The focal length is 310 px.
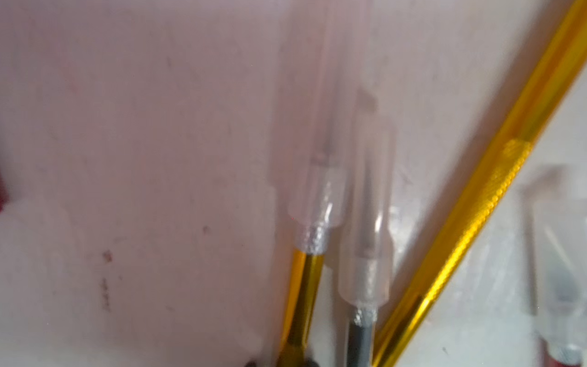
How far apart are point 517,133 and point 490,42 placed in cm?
1.8

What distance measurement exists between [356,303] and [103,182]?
68 mm

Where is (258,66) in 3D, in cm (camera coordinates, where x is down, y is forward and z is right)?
(-2.2, 6.3, -0.7)

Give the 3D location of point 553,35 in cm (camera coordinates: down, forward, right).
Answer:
(-2.8, 6.7, 5.2)

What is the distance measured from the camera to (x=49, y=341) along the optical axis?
8.0 cm

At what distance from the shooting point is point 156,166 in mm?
68

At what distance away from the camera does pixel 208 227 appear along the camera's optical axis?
0.074m

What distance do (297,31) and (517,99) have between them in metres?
0.049

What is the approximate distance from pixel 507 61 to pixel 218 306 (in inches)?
3.38

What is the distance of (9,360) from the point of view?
8.0 centimetres

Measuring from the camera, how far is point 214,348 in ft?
0.282

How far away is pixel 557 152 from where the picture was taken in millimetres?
76

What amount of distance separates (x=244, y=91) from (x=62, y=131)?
0.128 ft

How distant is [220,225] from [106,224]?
0.088 feet

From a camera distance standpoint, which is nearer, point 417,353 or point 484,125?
point 484,125

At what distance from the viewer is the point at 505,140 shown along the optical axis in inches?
2.74

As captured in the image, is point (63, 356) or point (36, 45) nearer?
point (36, 45)

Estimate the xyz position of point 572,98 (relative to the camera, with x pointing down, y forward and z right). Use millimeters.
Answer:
(-17, 72, 61)

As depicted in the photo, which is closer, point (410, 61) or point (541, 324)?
point (410, 61)

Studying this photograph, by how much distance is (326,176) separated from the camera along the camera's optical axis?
7.2 centimetres

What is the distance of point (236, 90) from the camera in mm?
64
